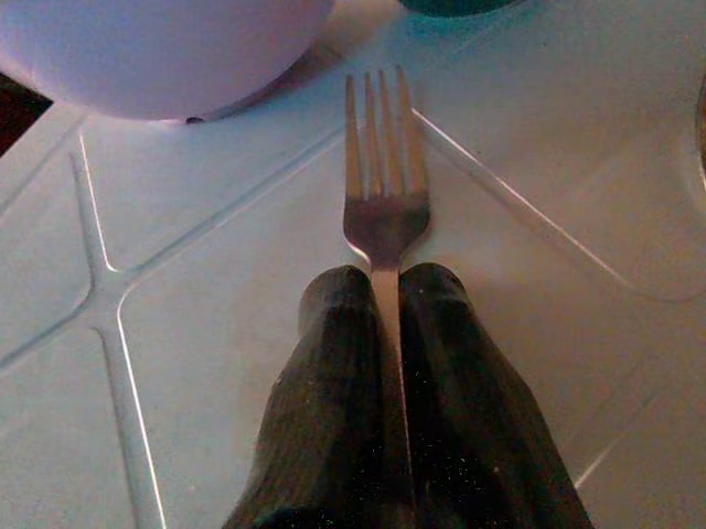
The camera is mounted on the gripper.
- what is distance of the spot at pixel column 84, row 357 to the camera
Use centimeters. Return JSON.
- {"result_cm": 11.2}
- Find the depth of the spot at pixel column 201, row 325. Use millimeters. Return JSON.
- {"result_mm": 110}
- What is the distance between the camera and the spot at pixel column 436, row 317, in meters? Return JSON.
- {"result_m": 0.074}
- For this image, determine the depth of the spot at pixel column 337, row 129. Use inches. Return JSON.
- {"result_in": 5.4}
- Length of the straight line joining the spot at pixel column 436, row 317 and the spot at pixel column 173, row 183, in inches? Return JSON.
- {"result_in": 4.0}
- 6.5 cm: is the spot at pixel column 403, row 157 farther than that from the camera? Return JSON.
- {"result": true}
